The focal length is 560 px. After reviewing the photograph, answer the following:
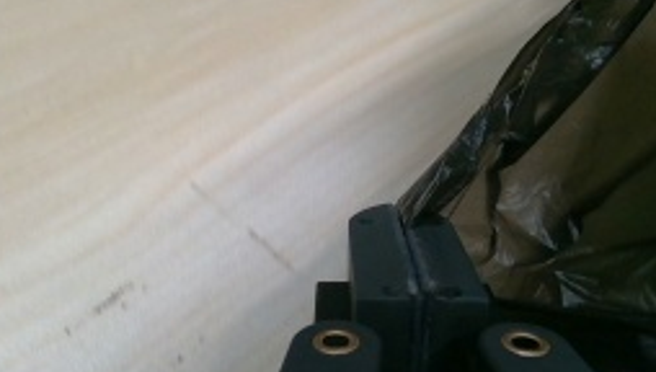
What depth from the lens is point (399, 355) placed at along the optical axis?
0.082 m

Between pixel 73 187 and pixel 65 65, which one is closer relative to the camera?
pixel 73 187

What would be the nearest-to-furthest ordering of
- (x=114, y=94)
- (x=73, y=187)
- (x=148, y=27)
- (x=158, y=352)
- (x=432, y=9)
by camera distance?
(x=158, y=352) → (x=73, y=187) → (x=114, y=94) → (x=148, y=27) → (x=432, y=9)

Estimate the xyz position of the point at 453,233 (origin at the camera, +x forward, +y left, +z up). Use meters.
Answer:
(0.109, -0.025, -0.009)

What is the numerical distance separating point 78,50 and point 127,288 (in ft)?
0.354

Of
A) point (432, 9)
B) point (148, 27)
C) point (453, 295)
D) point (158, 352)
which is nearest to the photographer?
point (453, 295)

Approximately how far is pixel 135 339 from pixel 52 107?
95 millimetres

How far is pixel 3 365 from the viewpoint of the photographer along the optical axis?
143mm

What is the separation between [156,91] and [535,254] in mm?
147

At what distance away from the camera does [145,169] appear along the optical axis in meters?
0.189

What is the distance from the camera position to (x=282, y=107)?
0.712 ft

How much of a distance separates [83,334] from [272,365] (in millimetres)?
51

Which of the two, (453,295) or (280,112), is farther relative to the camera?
(280,112)

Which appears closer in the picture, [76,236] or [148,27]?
[76,236]

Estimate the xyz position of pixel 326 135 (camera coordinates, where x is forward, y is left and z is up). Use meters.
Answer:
(0.211, 0.000, 0.019)

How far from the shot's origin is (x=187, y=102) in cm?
21.2

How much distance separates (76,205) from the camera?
0.177 metres

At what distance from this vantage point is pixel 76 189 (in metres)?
0.180

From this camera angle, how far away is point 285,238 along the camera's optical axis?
7.08 inches

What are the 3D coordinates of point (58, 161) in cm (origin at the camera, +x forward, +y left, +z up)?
(18.6, 8.8, 0.8)

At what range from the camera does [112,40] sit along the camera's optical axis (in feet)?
0.746

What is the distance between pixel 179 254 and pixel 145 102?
67 mm

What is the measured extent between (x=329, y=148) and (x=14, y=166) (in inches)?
4.10
